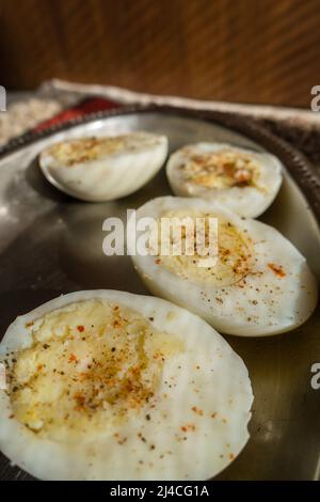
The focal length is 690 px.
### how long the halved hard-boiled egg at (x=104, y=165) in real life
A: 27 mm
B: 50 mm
B

